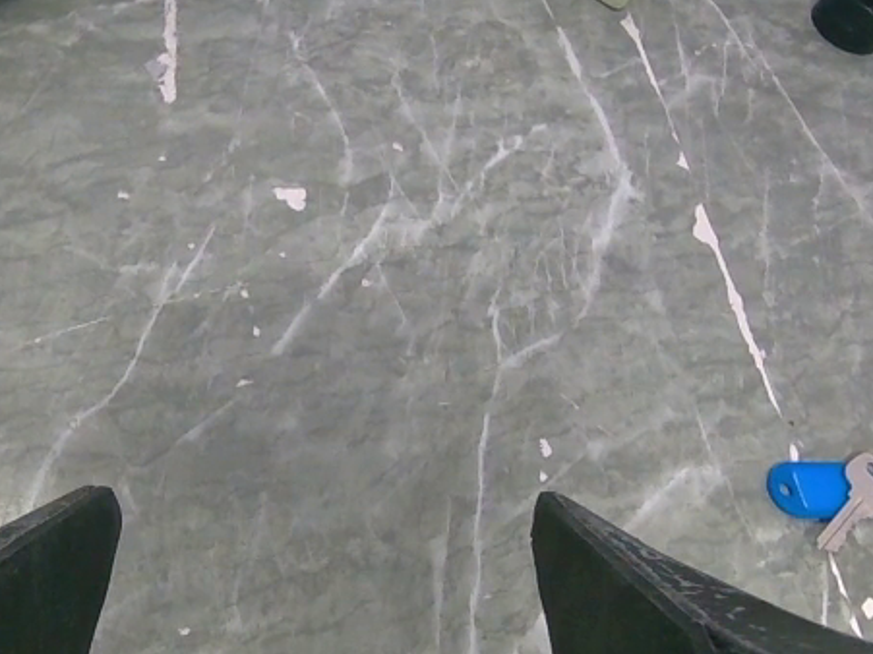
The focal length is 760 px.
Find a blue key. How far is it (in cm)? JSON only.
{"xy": [808, 490], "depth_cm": 27.7}
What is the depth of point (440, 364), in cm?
27.6
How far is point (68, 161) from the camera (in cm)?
28.3
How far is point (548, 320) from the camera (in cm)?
29.2
